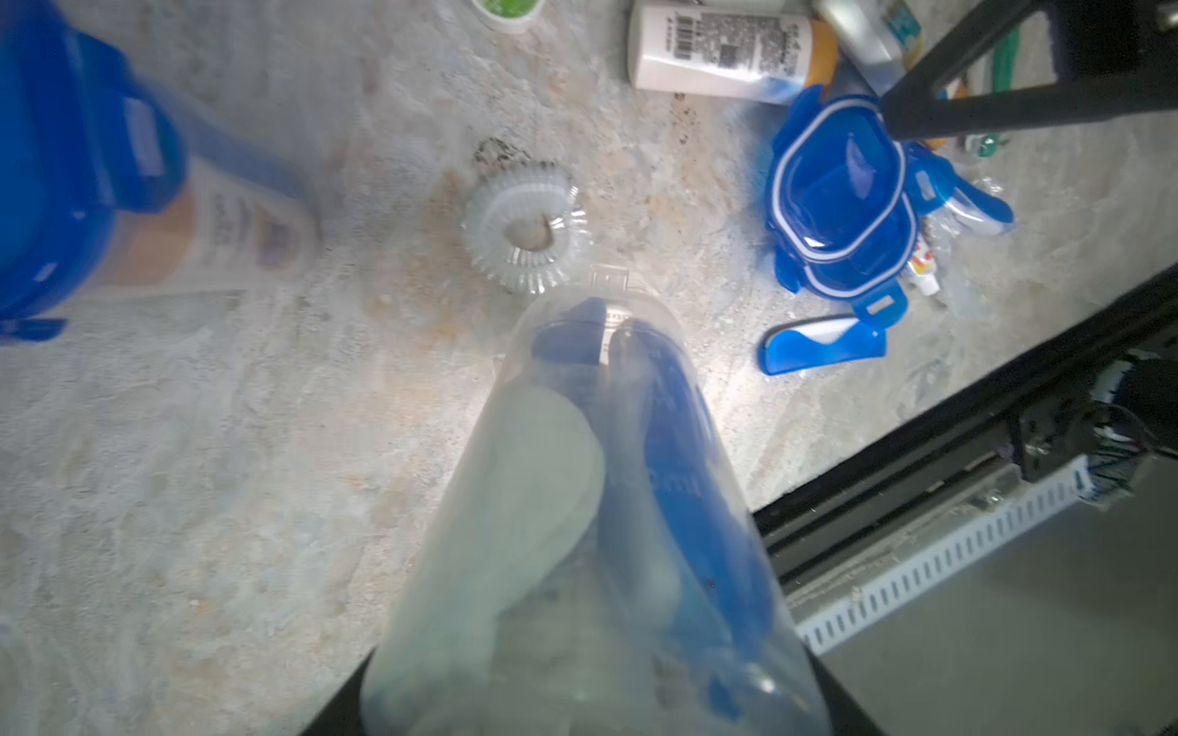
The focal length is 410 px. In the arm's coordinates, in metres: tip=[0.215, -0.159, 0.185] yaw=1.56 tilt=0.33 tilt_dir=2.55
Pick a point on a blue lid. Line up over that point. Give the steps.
Blue lid: at (92, 151)
Spot straight below the gripper: (529, 402)
Gap right in the picture ≈ -0.104 m
Gap up in the picture ≈ 0.096 m
Picture right, in the arm's axes = (cos(yaw), sin(yaw)) = (cos(1.56), sin(1.56)) = (0.011, 1.000)
Picture up, in the arm's axes = (-sin(yaw), cos(yaw)) = (-1.000, 0.011)
Move = gap right · picture right + gap up · picture up = -0.104 · (0.011, 1.000) + 0.096 · (-1.000, 0.011) = (-0.097, -0.103) m
New position = tip + move = (0.215, -0.159) + (-0.097, -0.103) = (0.118, -0.262) m
Distance to move = √((-0.097)² + (-0.103)²) = 0.141 m
Lined up already (within 0.02 m)? 0.141 ≥ 0.02, so no
